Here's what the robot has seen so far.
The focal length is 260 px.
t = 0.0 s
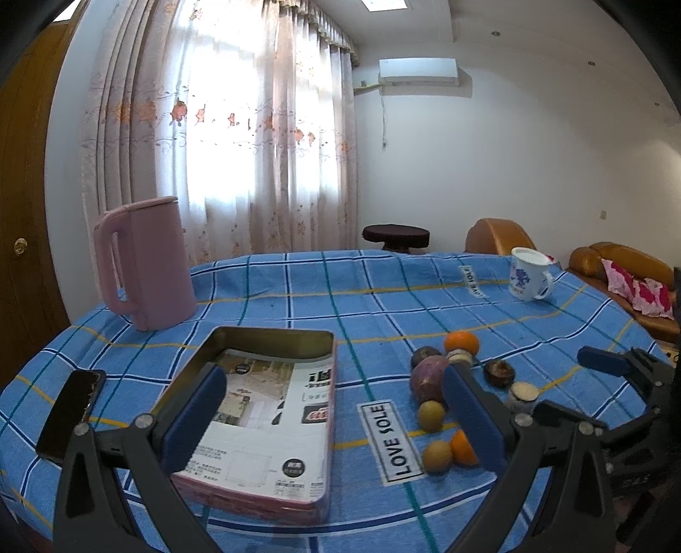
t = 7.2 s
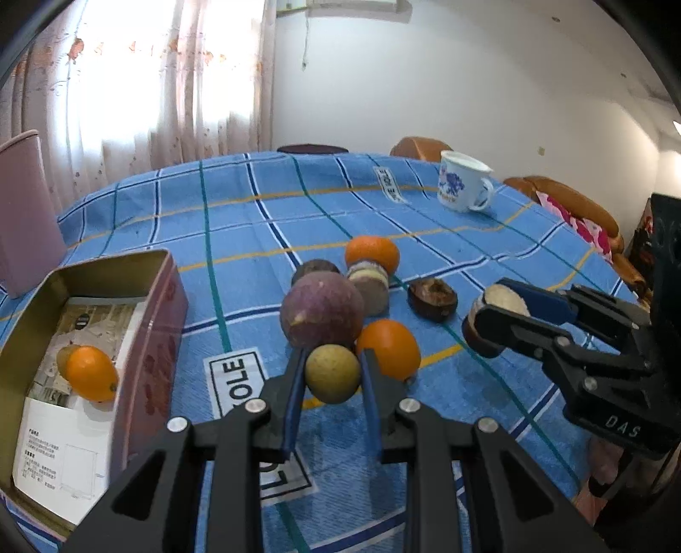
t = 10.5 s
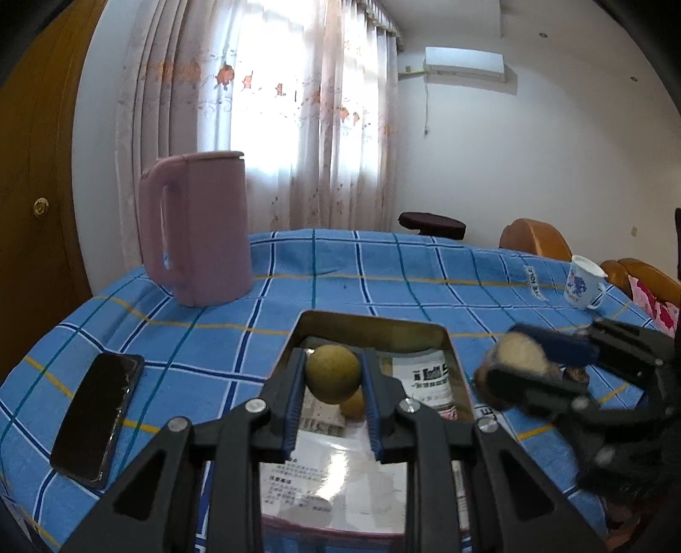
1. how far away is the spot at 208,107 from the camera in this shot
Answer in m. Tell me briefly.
0.750 m or so.
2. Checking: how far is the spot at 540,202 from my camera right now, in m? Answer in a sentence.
The depth is 1.800 m.
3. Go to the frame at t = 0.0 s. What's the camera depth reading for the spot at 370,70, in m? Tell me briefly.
2.027 m from the camera.
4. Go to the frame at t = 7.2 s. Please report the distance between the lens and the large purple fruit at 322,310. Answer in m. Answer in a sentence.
It's about 0.133 m away.
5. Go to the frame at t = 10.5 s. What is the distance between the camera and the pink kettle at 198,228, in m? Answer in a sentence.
That's 0.300 m.
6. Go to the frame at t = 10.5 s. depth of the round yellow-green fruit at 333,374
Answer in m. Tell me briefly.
About 0.104 m.
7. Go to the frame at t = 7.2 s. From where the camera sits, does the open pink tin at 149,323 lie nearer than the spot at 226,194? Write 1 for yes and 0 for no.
1
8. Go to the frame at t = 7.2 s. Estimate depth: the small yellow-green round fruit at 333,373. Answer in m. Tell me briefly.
About 0.106 m.
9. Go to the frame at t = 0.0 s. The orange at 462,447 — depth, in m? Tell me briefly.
About 0.158 m from the camera.
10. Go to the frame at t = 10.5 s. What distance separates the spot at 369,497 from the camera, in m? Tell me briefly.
0.131 m or so.
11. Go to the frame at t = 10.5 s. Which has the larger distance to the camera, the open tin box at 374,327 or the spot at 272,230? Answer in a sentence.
I think the spot at 272,230.
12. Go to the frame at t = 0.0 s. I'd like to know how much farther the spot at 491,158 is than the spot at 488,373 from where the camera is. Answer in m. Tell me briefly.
Roughly 1.696 m.
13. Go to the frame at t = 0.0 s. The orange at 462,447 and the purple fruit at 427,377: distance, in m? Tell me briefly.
Estimated: 0.076 m.
